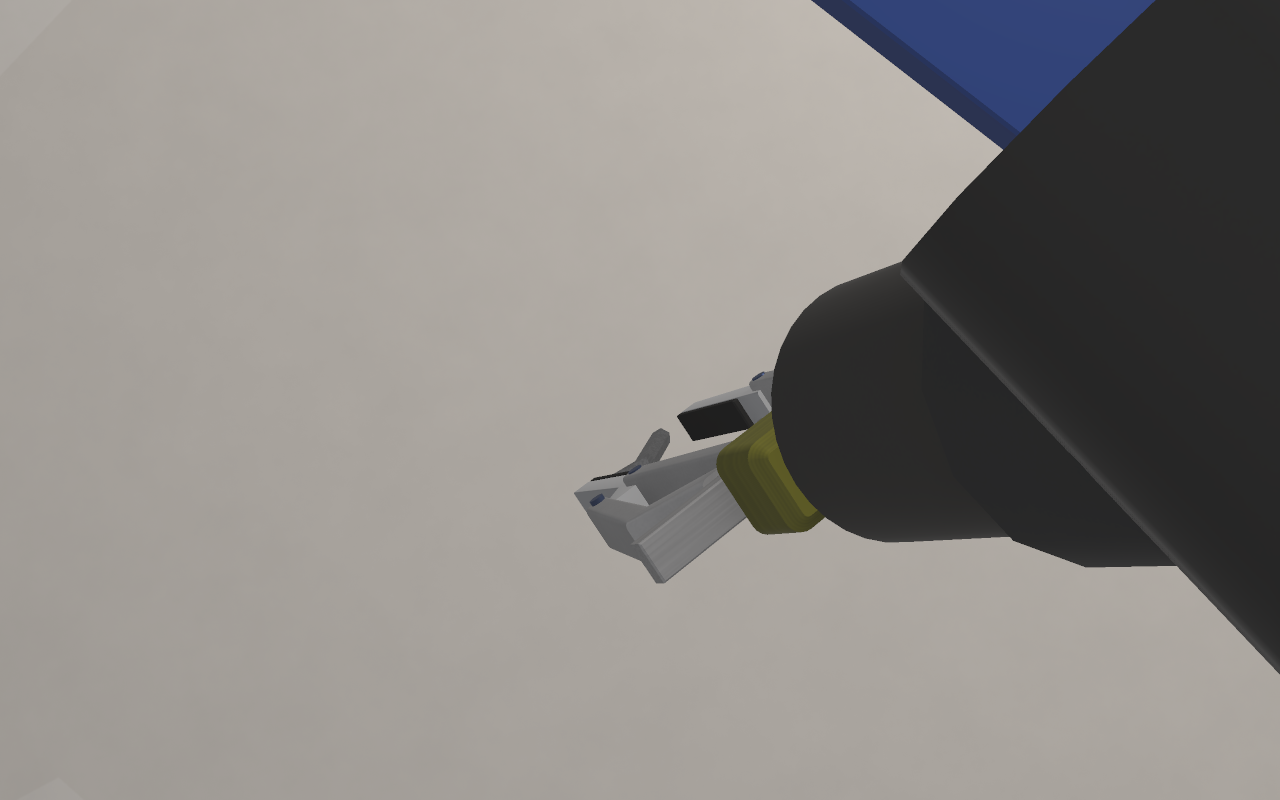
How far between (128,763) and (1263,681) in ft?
3.432

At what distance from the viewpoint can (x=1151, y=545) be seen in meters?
0.253

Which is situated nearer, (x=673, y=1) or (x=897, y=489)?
(x=897, y=489)

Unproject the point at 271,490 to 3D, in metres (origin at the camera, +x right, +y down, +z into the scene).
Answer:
(-0.347, 0.085, 1.399)

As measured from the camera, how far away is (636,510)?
38.9 centimetres

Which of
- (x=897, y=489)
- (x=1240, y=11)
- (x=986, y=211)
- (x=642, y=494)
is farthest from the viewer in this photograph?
(x=642, y=494)

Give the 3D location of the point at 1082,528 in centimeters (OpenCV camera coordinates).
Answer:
(7.7, 2.2, 25.9)

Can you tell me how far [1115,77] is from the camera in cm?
18.9

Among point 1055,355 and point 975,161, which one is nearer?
point 1055,355

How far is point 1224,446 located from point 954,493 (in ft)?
0.322

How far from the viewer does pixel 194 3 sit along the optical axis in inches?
58.06

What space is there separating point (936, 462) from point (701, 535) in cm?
8.7

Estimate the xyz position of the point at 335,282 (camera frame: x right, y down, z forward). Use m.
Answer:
(-0.293, -0.113, 1.430)

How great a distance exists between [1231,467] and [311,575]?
1258mm

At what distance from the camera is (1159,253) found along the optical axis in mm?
193

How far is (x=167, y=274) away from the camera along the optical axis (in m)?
1.432

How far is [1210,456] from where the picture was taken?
0.658 feet

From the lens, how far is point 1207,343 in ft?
0.637

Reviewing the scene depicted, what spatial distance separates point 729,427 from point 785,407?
13.9 centimetres

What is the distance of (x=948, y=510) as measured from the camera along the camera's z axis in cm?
30.3

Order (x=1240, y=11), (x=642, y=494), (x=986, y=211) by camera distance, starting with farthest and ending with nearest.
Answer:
(x=642, y=494), (x=986, y=211), (x=1240, y=11)

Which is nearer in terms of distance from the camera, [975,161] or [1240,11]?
[1240,11]

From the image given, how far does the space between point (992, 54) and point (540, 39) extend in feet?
2.412
